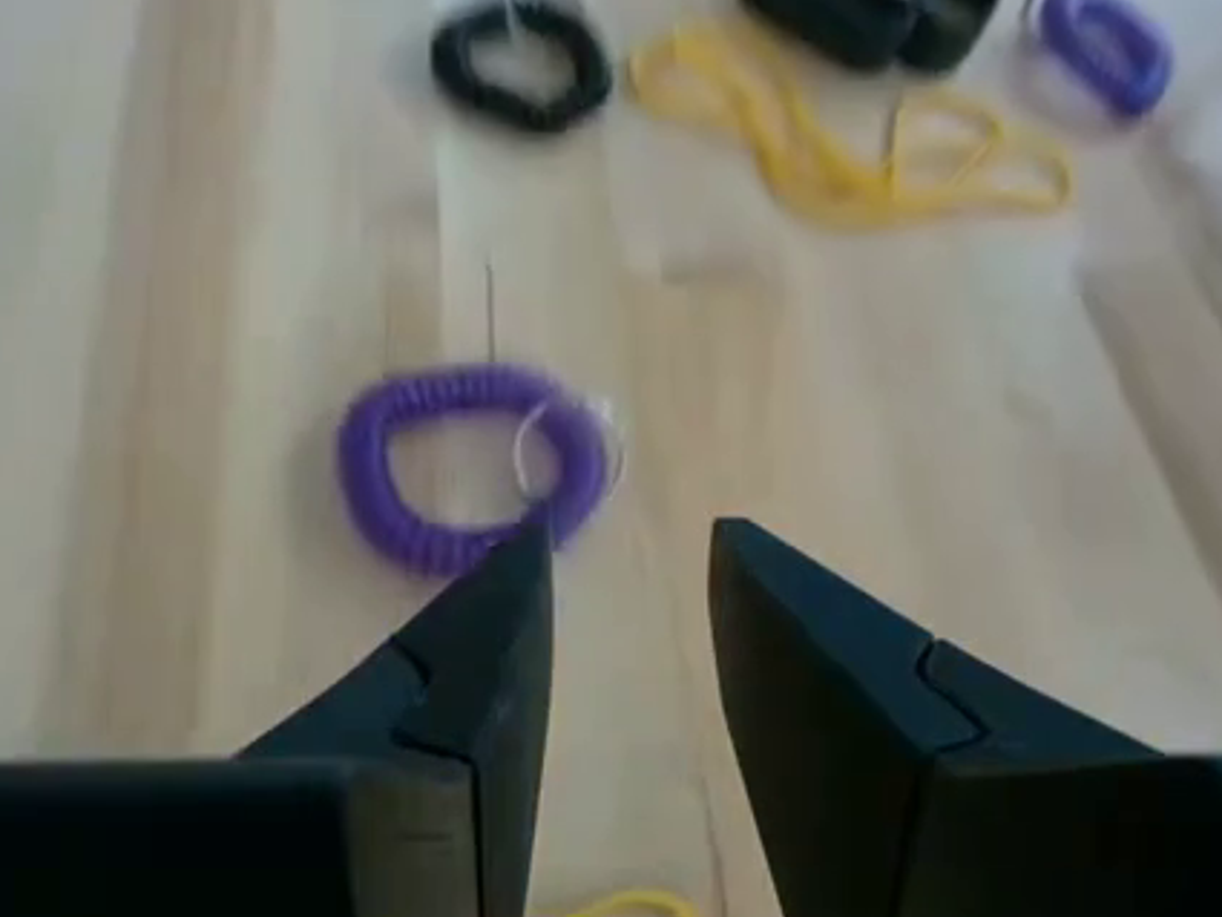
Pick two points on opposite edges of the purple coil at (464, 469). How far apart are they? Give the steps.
Actual size ≈ 5.5 cm
Opposite edges: (345, 491), (606, 443)
Size in the image = sqrt((606 - 345)^2 + (491 - 443)^2) = 265 px
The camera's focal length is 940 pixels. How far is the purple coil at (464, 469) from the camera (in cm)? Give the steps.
Distance = focal length * actual size / size in the image = 940 * 5.5 / 265 = 19.5 cm
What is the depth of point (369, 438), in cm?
19.0
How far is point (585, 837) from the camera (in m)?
0.176
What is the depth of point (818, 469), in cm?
22.6
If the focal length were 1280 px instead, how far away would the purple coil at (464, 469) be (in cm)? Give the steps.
Distance = focal length * actual size / size in the image = 1280 * 5.5 / 265 = 26.6 cm
